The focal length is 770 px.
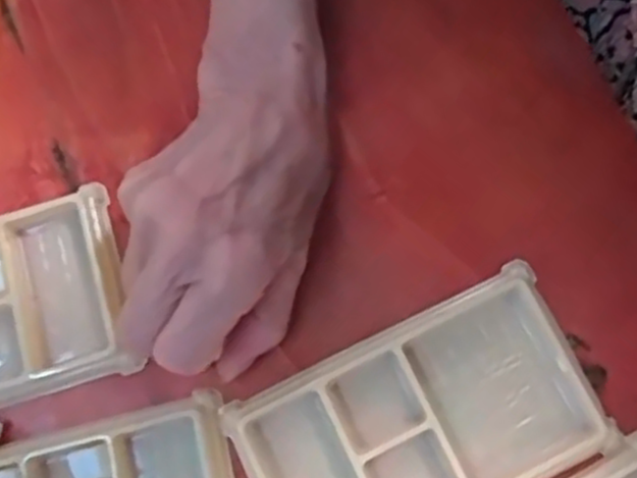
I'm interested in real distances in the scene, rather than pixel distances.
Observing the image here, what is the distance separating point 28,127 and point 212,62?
3.67 inches

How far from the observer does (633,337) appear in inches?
12.13

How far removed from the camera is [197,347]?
0.896ft

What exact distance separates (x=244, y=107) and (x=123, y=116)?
70 millimetres

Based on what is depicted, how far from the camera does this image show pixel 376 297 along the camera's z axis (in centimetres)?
32.2

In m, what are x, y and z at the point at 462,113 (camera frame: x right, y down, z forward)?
(0.063, -0.055, 0.333)

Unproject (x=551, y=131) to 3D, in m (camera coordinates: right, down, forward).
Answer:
(0.101, -0.047, 0.329)

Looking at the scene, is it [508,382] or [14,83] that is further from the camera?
[14,83]

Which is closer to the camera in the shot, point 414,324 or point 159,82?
point 414,324

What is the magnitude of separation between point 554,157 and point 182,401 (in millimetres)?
185

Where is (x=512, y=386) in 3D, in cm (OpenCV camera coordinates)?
(7.8, 5.9, 31.1)

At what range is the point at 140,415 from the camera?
12.19 inches

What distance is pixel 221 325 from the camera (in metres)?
0.27

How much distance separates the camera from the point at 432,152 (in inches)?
13.03

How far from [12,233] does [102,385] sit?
0.07m

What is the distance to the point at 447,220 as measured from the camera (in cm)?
32.5

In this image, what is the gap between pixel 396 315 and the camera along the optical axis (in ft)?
1.05

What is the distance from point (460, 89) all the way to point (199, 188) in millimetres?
127

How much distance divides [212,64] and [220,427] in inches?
5.69

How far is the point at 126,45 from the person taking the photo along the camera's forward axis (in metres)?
0.35
